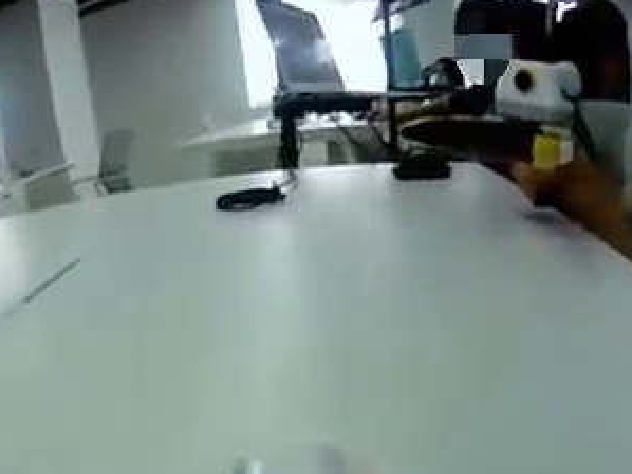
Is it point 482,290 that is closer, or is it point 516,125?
point 482,290

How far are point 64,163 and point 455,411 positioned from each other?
14.055 feet

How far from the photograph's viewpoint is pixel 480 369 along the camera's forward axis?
21.3 cm

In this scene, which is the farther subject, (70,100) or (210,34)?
(210,34)

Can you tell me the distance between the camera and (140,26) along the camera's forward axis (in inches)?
178.94

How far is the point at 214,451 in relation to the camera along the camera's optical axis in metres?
0.17

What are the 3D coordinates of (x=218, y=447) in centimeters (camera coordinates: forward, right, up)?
(17.4, -4.2, -9.0)

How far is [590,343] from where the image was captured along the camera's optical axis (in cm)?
22.3

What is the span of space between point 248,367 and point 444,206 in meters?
0.36

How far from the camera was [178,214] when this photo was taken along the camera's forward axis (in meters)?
0.61

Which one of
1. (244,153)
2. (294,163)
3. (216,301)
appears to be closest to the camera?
(216,301)

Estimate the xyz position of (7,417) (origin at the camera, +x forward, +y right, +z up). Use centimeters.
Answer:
(19.5, -17.7, -9.6)

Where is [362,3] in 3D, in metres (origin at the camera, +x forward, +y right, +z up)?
(4.353, 0.539, 2.560)

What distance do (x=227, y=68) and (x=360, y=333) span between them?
4903 mm

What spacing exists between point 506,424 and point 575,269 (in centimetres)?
20.9

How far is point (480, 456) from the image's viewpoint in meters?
0.16

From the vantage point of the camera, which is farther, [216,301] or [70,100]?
[70,100]

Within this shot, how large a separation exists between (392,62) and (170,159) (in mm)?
3762

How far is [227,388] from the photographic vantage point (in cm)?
21.6

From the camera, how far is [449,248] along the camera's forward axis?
38.1 centimetres

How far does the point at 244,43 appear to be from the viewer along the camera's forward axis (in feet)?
14.98

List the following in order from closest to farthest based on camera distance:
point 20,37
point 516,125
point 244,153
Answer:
point 516,125
point 244,153
point 20,37

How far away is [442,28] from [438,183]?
4570 mm
